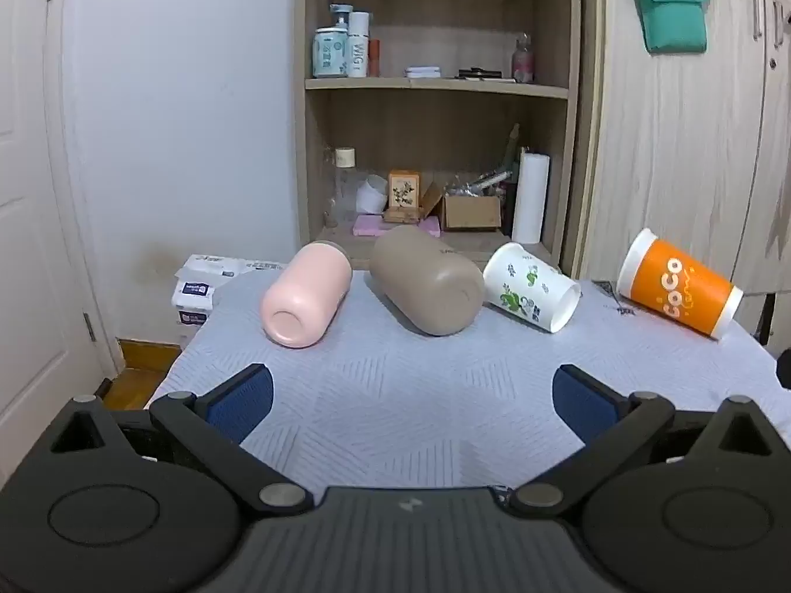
> If the arm must stay on the far side of the pink bottle seen at [300, 304] from the white paper cup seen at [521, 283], which side of the pink bottle seen at [300, 304] should it be on, right or left?
A. left
B. right
A. left
> In a left-right mirrored copy of the photo, which side of the pink bottle seen at [300, 304] is the white paper cup on, right or left?
A. left
B. right
A. left
